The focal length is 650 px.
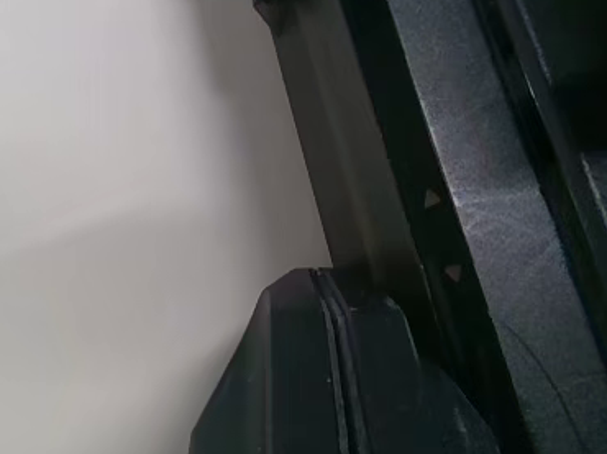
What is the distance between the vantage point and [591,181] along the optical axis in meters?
0.086

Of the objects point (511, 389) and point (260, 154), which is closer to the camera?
point (511, 389)

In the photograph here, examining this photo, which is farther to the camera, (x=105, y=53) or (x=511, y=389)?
(x=105, y=53)

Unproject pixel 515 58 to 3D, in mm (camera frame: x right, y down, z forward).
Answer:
(29, -24, 92)

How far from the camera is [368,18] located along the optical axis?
0.288 feet

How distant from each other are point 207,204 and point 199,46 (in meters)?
0.030

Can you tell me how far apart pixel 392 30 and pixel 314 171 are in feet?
0.094

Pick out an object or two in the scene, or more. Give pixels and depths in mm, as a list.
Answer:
- case (517, 172): 83 mm

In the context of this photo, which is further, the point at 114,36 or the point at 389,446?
the point at 114,36

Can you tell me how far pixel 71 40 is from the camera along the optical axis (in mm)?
109

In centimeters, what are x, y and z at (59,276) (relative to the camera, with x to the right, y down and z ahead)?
(-3.7, 0.7, 9.6)

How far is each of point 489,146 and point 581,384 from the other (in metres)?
0.031

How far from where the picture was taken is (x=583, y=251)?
0.267 ft

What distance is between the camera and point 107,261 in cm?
9.8

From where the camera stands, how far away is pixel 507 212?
80mm

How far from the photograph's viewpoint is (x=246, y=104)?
113mm

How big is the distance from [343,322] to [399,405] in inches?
0.57

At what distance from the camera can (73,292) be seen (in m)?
0.095
